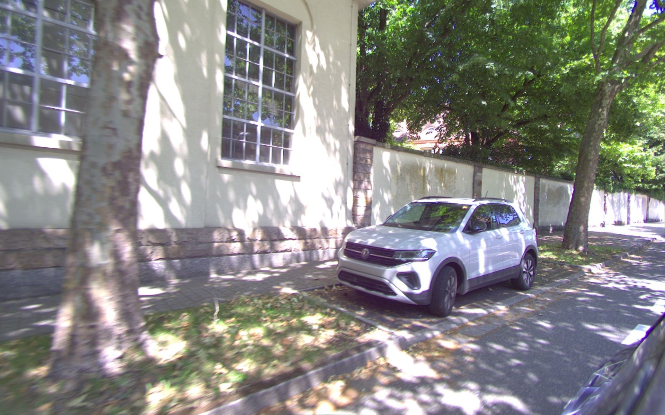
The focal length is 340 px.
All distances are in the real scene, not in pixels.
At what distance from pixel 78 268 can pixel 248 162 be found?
3.37 m

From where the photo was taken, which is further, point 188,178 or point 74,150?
point 188,178

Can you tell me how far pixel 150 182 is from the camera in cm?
570

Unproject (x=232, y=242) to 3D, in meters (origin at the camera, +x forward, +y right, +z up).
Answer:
(6.57, -1.83, -0.72)

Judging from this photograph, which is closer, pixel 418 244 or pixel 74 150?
pixel 418 244

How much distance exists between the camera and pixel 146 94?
2874 millimetres

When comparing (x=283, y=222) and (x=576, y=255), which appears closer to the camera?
(x=283, y=222)

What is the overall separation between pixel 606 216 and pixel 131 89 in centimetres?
2792

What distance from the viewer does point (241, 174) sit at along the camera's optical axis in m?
6.85

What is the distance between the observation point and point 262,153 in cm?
763

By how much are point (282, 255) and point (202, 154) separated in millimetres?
2553

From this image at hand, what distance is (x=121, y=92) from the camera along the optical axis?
274cm

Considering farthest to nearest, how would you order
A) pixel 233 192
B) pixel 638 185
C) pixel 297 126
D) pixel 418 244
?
pixel 638 185, pixel 297 126, pixel 233 192, pixel 418 244

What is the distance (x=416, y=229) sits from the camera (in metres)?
4.99

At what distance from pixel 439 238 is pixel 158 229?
4448mm

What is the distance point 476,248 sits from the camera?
4864 millimetres

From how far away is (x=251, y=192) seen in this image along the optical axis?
6.98 metres

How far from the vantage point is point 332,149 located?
833cm

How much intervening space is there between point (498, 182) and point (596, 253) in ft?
15.1

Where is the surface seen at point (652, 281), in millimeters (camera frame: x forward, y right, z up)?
(6945, 6552, -1511)

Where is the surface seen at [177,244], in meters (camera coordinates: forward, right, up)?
(5.92, -2.60, -0.68)

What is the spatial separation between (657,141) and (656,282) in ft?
101

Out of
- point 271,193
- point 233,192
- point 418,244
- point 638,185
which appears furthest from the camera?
point 638,185
